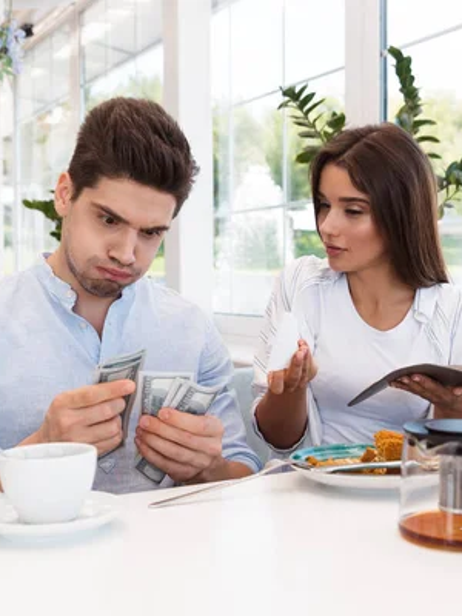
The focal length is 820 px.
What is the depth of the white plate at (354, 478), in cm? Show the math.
Opposite edges: (295, 470), (399, 471)
Physical size across the view ≈ 13.4 cm
Size in the image = √((399 − 295)² + (471 − 470)²) = 104 px
Distance = focal length × physical size ÷ size in the image = 820 × 13.4 ÷ 104 = 105.7 cm
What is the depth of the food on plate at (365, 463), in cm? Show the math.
Opposite edges: (305, 458), (400, 461)
Physical size across the view ≈ 13.7 cm
Size in the image = √((400 − 305)² + (461 − 458)²) = 95 px
Distance = focal length × physical size ÷ size in the image = 820 × 13.7 ÷ 95 = 118.3 cm
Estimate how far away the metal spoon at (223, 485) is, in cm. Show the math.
Opposite edges: (151, 508), (291, 461)
Physical size across the view ≈ 20.1 cm
Size in the image = √((291 − 151)² + (508 − 461)²) = 148 px
Distance = focal length × physical size ÷ size in the image = 820 × 20.1 ÷ 148 = 111.4 cm
